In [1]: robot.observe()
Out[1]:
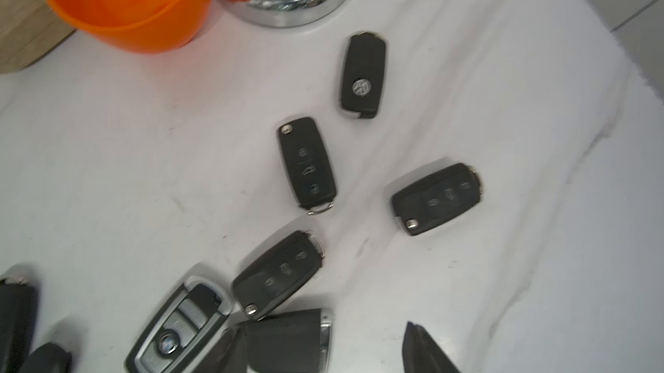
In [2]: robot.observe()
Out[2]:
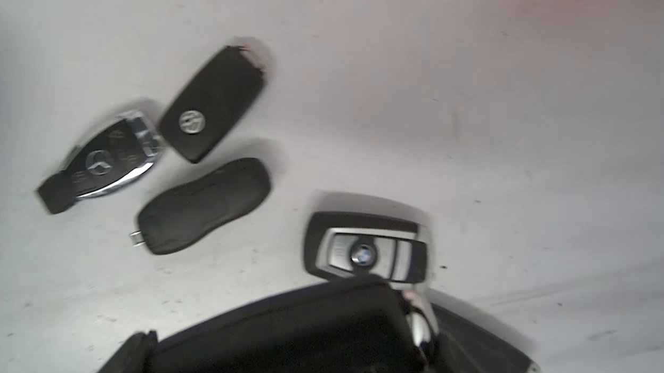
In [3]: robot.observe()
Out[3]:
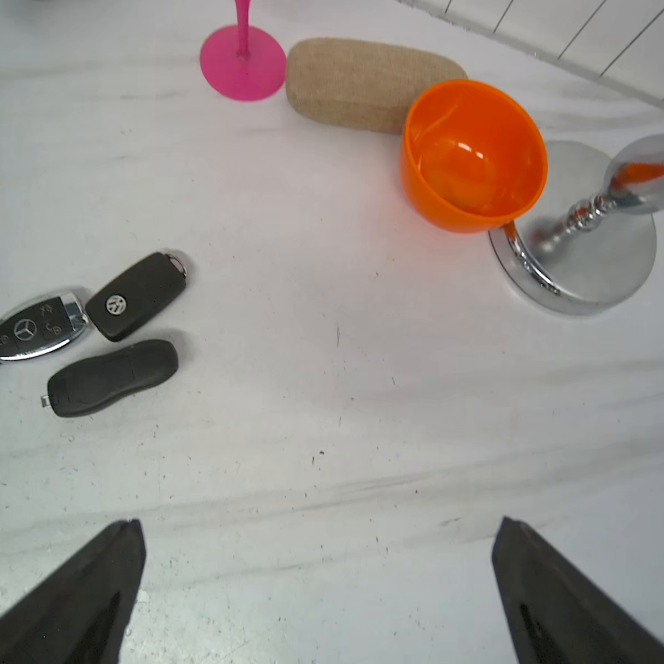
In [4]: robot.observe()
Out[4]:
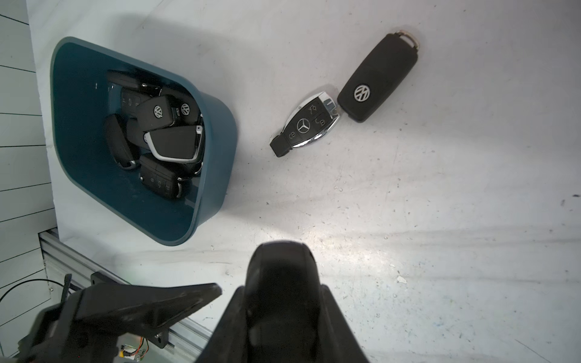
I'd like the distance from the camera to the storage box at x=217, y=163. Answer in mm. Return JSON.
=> {"estimate_mm": 200}
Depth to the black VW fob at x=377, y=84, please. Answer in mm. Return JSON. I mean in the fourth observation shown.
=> {"estimate_mm": 167}
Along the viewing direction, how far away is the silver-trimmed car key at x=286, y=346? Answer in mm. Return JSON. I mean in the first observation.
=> {"estimate_mm": 181}
